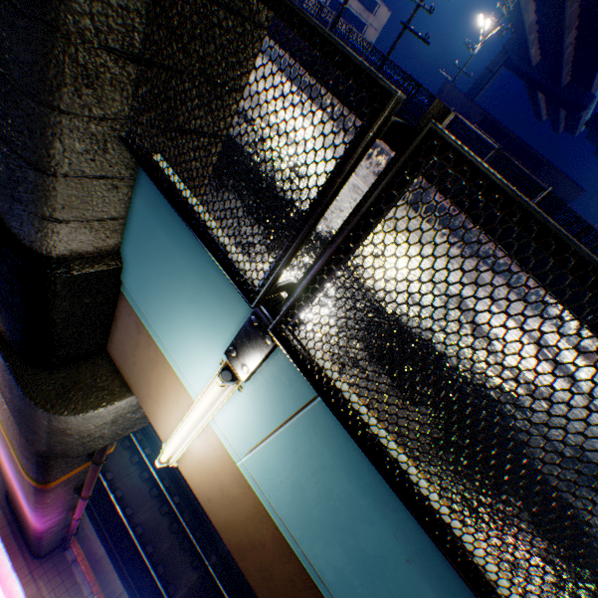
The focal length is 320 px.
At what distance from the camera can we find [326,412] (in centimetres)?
182

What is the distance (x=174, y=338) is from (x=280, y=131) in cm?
742

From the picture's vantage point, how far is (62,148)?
1947mm

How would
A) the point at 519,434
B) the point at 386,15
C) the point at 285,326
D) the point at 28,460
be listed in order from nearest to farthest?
the point at 285,326 < the point at 519,434 < the point at 28,460 < the point at 386,15

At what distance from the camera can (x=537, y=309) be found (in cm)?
1030

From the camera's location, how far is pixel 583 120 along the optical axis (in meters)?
67.9

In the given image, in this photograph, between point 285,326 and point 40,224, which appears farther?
point 40,224

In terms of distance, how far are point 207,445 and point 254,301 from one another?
187 centimetres

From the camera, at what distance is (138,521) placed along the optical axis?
15887 millimetres

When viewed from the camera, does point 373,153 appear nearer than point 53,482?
No

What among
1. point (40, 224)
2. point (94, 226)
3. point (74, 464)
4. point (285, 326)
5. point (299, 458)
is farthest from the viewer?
point (74, 464)

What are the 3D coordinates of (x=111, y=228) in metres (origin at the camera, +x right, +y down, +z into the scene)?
(-1.52, -0.58, 2.63)

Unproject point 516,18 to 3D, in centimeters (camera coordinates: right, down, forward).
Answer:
(2448, -3149, 3538)

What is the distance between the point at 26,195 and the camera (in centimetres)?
217

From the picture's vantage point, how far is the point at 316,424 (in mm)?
1898

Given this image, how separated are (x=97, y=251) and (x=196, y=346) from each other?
3.95 ft

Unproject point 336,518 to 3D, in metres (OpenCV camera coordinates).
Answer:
(0.24, 1.39, 2.01)

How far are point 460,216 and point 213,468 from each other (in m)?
13.9

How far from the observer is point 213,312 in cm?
225

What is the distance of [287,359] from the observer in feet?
6.28

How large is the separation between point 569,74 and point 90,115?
6508 centimetres

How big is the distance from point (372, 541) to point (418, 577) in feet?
0.90

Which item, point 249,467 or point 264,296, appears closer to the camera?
point 264,296
